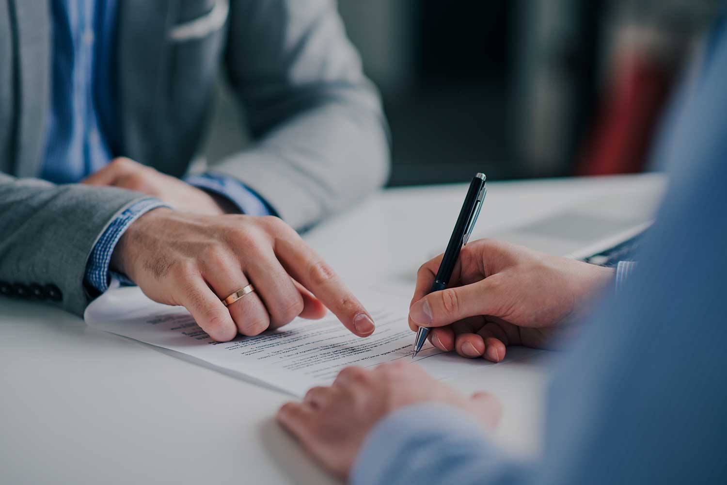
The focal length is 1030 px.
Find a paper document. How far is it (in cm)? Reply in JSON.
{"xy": [284, 345], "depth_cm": 66.8}
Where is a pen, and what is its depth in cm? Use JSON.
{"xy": [456, 244], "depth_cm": 66.8}
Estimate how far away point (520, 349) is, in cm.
66.9
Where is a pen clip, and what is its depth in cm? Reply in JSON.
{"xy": [474, 215], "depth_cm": 66.7}
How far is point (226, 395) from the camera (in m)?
0.597
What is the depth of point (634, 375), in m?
0.441
